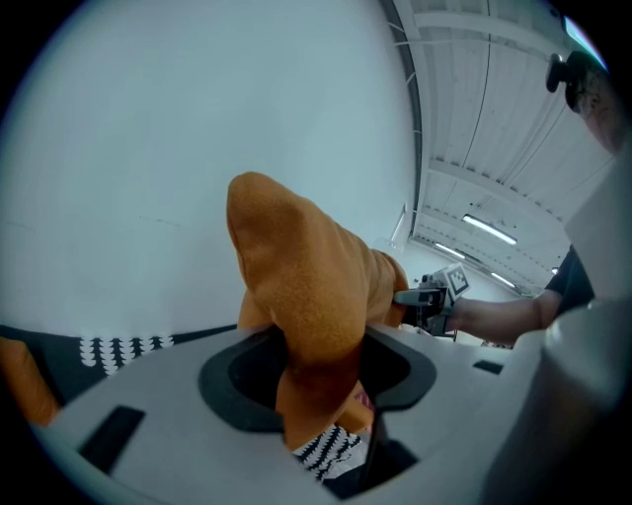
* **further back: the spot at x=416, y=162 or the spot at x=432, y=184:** the spot at x=432, y=184
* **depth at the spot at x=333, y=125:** 0.49 meters
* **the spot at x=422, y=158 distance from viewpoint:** 1.58 meters
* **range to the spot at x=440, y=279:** 0.26 meters
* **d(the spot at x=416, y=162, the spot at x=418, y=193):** 0.93 meters
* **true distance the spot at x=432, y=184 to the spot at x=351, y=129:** 2.73 meters
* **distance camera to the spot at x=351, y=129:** 0.57 meters
